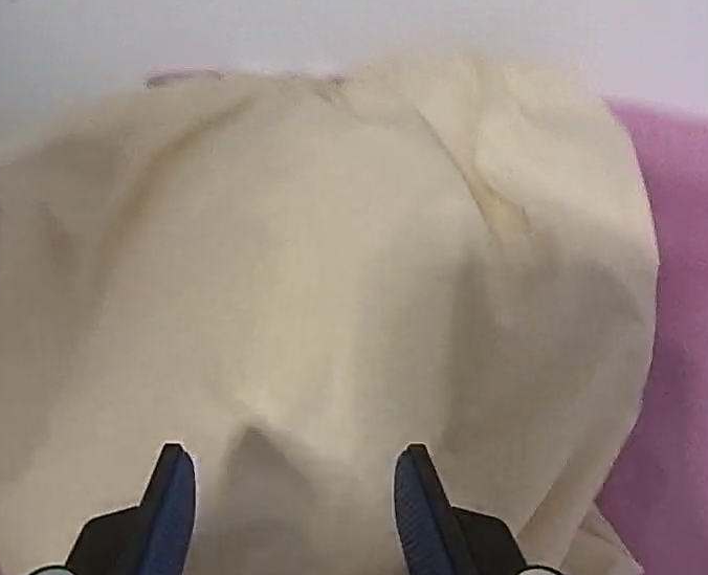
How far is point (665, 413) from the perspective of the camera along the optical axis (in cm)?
18.9

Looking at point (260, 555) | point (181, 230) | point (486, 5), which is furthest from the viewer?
point (486, 5)

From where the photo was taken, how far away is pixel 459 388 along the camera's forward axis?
5.96 inches

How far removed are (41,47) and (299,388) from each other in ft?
1.87

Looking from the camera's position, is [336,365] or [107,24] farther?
[107,24]

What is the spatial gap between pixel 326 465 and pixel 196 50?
1.203ft

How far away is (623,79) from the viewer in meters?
0.25

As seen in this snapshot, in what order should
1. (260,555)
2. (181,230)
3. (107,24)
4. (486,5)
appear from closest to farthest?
(260,555) < (181,230) < (486,5) < (107,24)

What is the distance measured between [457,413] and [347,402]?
1.05 inches

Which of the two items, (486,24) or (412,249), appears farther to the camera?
(486,24)

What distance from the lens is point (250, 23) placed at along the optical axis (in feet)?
1.23

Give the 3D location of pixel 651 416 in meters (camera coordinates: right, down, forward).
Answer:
(0.094, 0.039, 0.190)

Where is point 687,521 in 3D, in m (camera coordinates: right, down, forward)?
(0.093, 0.062, 0.157)

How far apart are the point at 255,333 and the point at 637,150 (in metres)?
0.18

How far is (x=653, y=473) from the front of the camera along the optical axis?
0.569 feet

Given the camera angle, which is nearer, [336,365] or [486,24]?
[336,365]

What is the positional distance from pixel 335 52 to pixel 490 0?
4.10 inches

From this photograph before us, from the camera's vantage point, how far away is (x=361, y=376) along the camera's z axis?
144mm

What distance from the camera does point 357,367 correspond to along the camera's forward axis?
0.14m

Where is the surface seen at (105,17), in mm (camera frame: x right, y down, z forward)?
(-191, -217, 466)

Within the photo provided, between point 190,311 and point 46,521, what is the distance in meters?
0.06

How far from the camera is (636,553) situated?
15.6cm

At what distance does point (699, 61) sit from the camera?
22.4 cm
